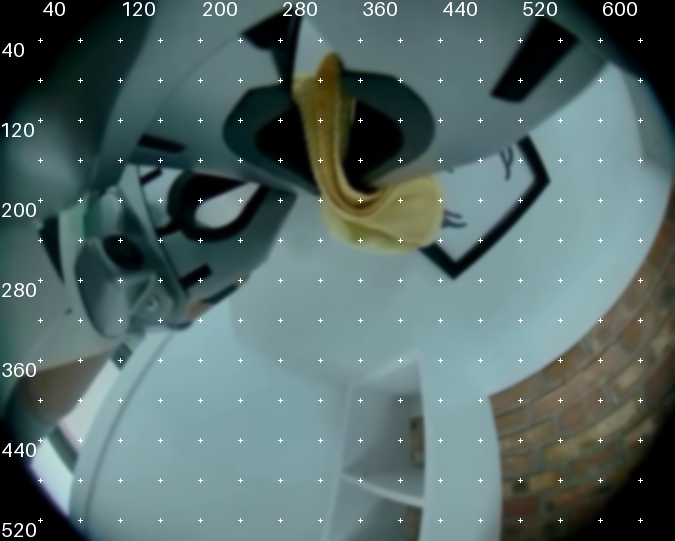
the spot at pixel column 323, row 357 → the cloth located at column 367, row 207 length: 338 mm.
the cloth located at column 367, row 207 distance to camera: 93 mm.
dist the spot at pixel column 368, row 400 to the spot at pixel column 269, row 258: 476 mm.
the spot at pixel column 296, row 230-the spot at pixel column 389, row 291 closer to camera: The spot at pixel column 296, row 230.
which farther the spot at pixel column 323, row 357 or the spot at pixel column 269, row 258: The spot at pixel column 323, row 357.
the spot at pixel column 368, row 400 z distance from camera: 385 mm.
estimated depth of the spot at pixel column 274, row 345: 340 mm.
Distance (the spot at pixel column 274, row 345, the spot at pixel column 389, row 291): 298 mm.
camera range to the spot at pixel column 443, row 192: 110 mm.
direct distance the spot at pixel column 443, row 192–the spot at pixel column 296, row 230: 142 mm.
